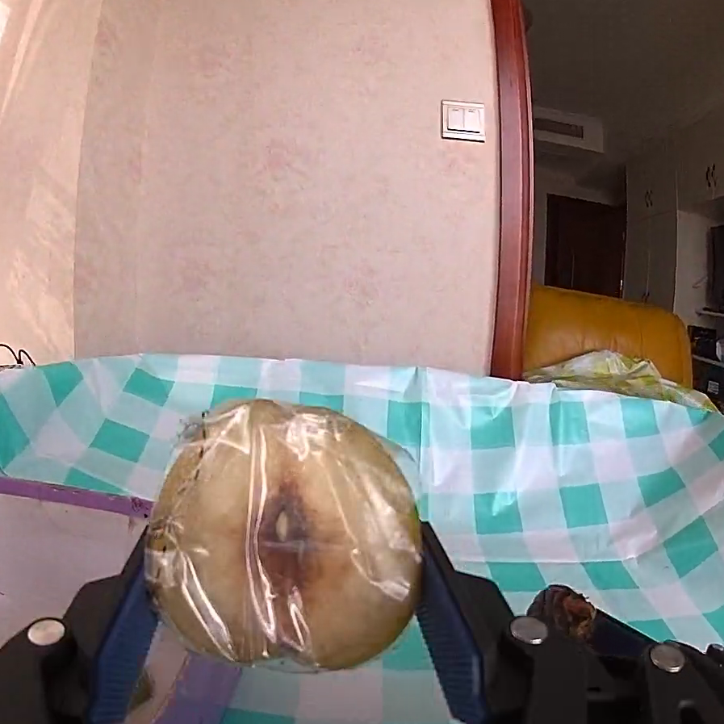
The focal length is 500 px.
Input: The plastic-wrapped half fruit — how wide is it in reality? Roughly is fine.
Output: Looks like 2 inches.
